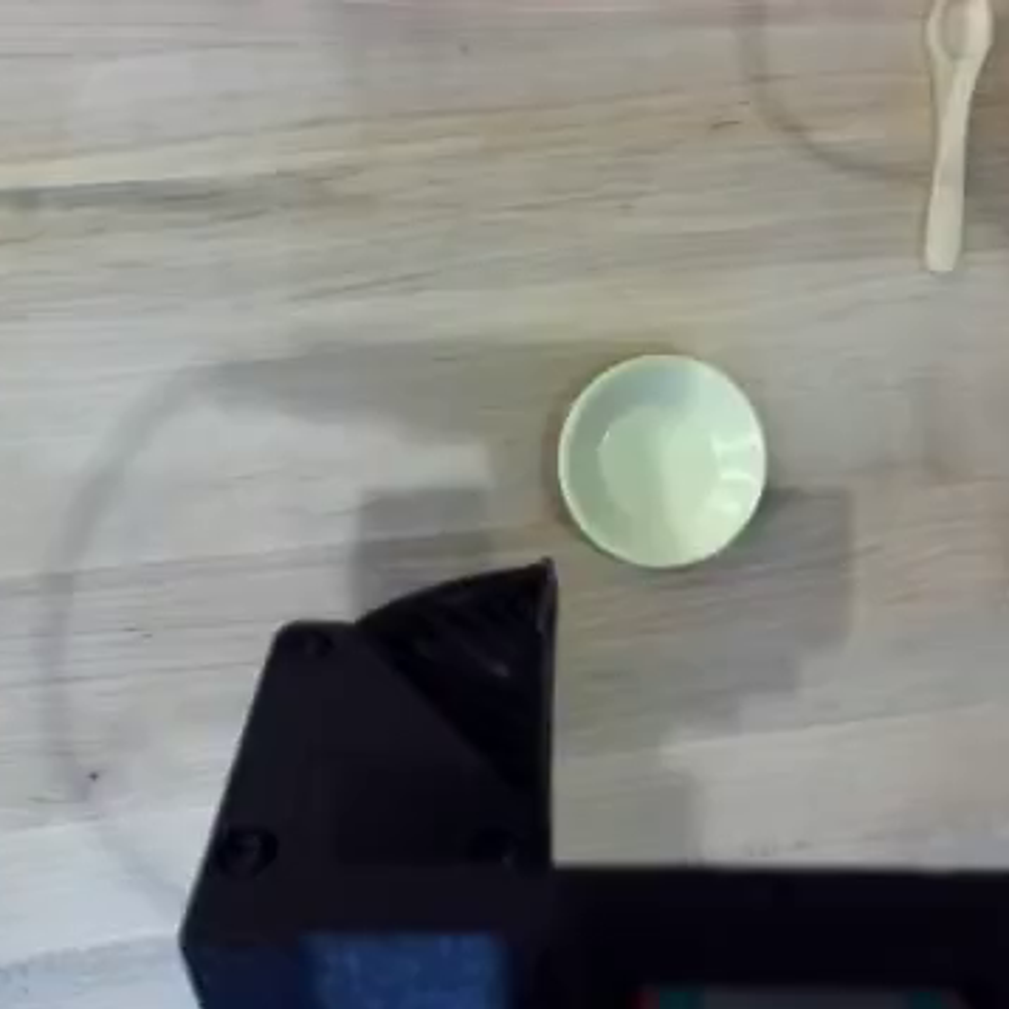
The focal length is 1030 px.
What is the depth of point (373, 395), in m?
0.38
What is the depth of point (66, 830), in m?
0.38
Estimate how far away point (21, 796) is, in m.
0.37
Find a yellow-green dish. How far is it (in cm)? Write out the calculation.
Position in the image: (660, 460)
Endpoints: (556, 462), (768, 462)
Span in the image = 768 - 556 = 212 px
Physical span: about 8.1 cm
Depth = focal length * physical span / span in the image = 1030 * 8.1 / 212 = 39.4 cm
